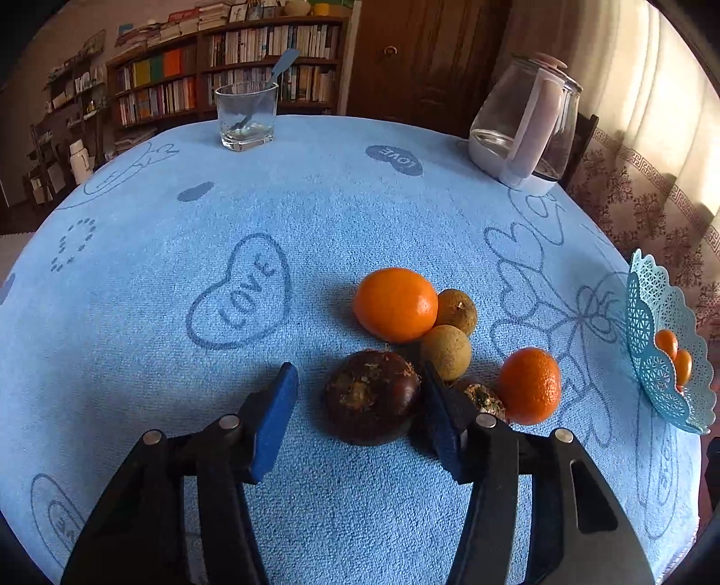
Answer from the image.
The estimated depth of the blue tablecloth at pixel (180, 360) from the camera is 11.6 cm.
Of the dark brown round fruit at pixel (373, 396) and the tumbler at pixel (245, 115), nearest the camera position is the dark brown round fruit.
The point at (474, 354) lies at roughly 14.6 cm from the camera.
